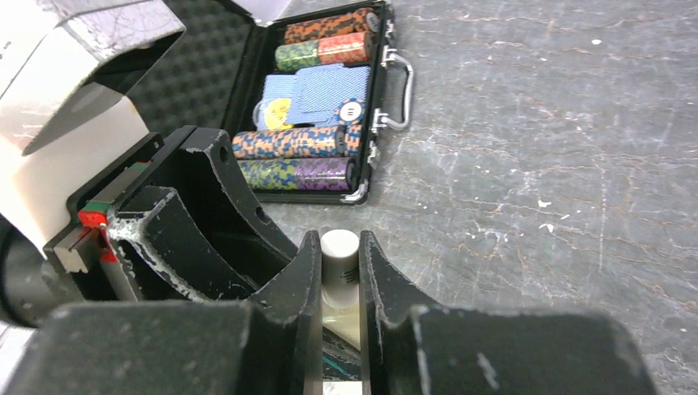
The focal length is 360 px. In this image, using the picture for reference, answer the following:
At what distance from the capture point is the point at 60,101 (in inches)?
3.07

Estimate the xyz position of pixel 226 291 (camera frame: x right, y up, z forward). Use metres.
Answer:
(-0.042, -0.033, 0.124)

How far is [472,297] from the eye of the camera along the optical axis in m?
0.349

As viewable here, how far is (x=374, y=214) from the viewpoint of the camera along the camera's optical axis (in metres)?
0.417

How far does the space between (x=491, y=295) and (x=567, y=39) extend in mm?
309

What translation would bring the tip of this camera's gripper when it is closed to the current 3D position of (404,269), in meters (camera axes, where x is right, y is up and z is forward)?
(0.063, -0.059, 0.232)

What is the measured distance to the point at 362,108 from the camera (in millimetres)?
441

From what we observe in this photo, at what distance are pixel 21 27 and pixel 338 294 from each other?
11.7 cm

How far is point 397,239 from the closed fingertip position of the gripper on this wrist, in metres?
0.255

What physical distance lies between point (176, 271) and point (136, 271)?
1.1 centimetres

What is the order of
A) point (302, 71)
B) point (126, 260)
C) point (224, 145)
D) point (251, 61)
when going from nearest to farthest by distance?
1. point (126, 260)
2. point (224, 145)
3. point (302, 71)
4. point (251, 61)

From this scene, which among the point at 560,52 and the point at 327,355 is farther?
the point at 560,52

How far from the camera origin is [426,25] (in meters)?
0.490

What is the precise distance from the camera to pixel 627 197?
331 mm

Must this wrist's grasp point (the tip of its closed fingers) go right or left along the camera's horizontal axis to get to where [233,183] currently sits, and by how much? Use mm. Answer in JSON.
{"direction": "left", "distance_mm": 45}

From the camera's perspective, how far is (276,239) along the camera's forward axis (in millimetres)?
159

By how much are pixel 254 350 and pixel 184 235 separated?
8.1 centimetres

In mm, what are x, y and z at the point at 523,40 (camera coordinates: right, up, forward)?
(214, 192, 428)

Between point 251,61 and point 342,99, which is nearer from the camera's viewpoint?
point 342,99

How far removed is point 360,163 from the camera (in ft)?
1.325

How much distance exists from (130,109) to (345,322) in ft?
0.378

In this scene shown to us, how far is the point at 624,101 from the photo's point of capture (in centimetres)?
36.2

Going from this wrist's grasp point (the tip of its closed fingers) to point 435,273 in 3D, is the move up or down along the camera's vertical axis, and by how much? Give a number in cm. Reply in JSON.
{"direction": "down", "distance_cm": 6.1}

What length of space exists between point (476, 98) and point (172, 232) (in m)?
0.400

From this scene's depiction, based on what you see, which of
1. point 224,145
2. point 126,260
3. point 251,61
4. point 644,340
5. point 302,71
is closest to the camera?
point 126,260

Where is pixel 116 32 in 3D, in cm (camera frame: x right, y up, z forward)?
(-5.1, 3.7, 7.8)

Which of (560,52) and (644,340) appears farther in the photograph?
(560,52)
